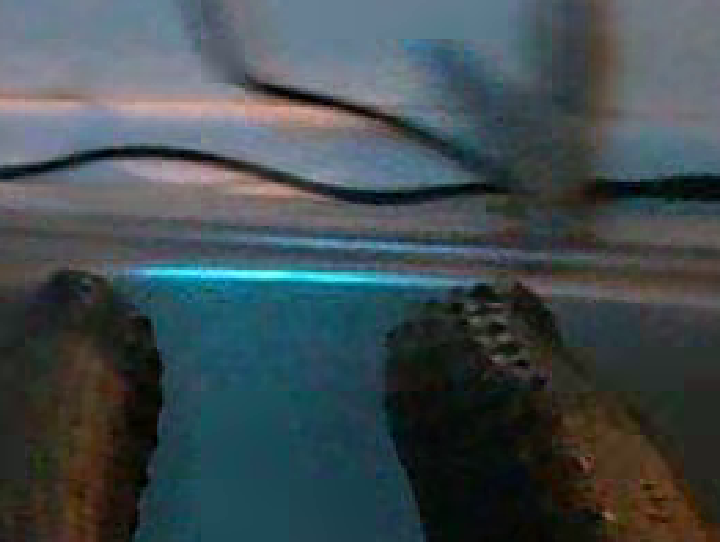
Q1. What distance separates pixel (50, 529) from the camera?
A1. Pixel (50, 529) sits about 2.6 inches away.

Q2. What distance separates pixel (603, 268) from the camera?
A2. Pixel (603, 268) sits about 16.0 inches away.

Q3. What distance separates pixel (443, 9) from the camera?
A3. Pixel (443, 9) sits about 17.5 inches away.

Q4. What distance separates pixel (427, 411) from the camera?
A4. Pixel (427, 411) sits about 3.8 inches away.

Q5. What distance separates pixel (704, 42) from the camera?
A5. Pixel (704, 42) sits about 17.5 inches away.

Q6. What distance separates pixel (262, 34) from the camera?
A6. Pixel (262, 34) sits about 18.2 inches away.

